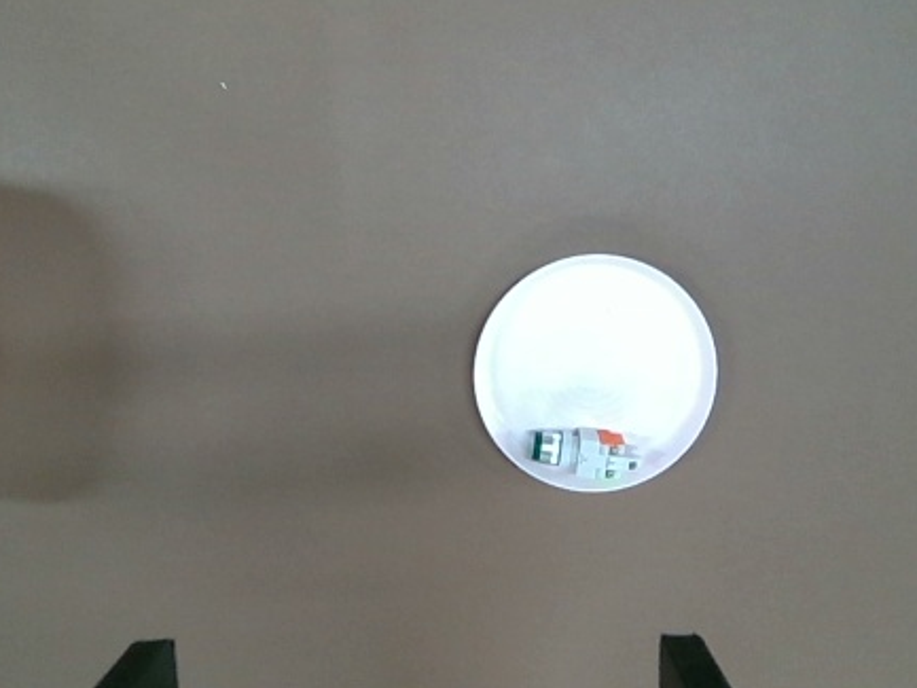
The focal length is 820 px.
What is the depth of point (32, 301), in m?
0.649
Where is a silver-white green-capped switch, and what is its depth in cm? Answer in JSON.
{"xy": [585, 451], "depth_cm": 61.7}
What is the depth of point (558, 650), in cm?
68.2
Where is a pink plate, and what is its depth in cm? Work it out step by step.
Pixel: (604, 318)
Endpoints: (473, 373), (716, 373)
Apparent size = 716 − 473 = 243 px
Real size ≈ 18.6 cm
Distance = focal length × real size ÷ apparent size = 820 × 18.6 ÷ 243 = 62.8 cm
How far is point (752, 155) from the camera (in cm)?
60.8
